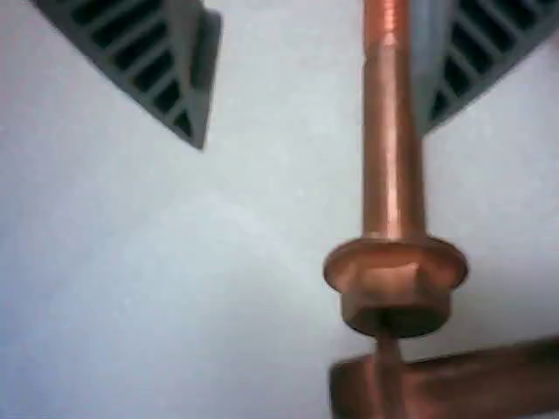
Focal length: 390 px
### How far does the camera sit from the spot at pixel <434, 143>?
15.2 centimeters

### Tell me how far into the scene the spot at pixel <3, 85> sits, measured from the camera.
13.8 centimeters

